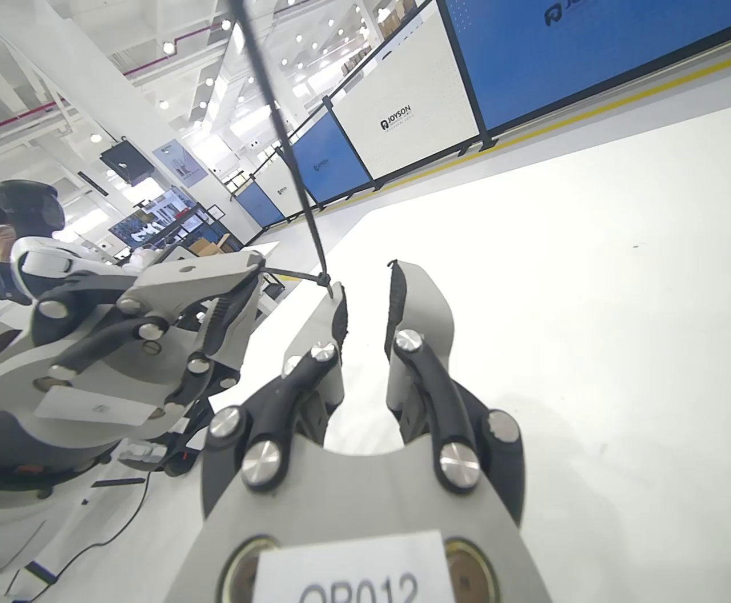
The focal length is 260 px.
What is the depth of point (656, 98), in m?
1.302
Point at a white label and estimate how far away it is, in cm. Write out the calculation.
Location: (404, 568)
Opposite edges: (257, 567), (447, 567)
Span in the image = 447 - 257 = 190 px
Actual span ≈ 3.3 cm
Depth = focal length · actual span / span in the image = 260 · 3.3 / 190 = 4.5 cm
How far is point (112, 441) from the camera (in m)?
0.134
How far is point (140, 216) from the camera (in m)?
3.364
